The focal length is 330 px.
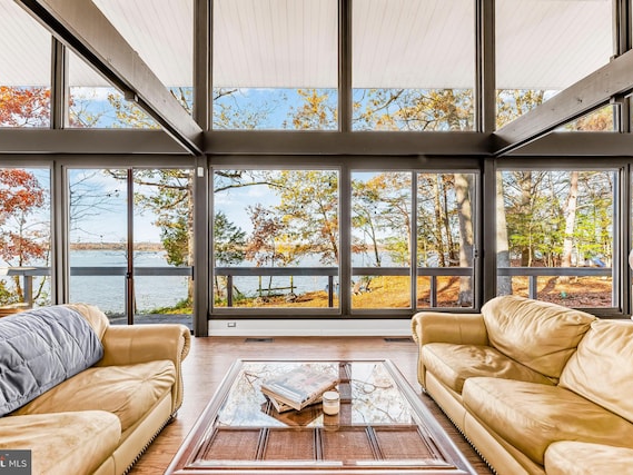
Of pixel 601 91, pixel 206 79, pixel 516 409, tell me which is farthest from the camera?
pixel 206 79

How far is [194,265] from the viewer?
172 inches

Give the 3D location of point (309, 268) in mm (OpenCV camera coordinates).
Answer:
(-98, 433, 4632)

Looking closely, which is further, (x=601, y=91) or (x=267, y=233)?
(x=267, y=233)

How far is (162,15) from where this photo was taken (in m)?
4.34

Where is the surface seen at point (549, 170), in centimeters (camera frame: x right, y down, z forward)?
(323, -93, 471)

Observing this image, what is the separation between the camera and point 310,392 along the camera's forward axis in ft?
5.97

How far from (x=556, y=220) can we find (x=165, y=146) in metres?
5.42

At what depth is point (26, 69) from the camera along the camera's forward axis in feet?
14.2

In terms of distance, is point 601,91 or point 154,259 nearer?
point 601,91

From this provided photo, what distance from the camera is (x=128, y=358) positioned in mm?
2295

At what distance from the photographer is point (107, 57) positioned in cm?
193

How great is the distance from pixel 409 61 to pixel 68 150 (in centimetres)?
468

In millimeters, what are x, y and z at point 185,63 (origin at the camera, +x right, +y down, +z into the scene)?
(-1761, -2323, 4428)

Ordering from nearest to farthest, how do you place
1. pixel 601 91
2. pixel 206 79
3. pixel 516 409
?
1. pixel 516 409
2. pixel 601 91
3. pixel 206 79

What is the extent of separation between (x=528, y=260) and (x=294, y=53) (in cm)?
435

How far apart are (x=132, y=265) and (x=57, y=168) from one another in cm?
160

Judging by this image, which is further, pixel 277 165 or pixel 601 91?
pixel 277 165

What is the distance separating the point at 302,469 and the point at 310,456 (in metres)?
0.09

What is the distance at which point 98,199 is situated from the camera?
4370 mm

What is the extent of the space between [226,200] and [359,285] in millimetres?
2167

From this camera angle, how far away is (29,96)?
431cm

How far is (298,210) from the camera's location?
4.61 metres
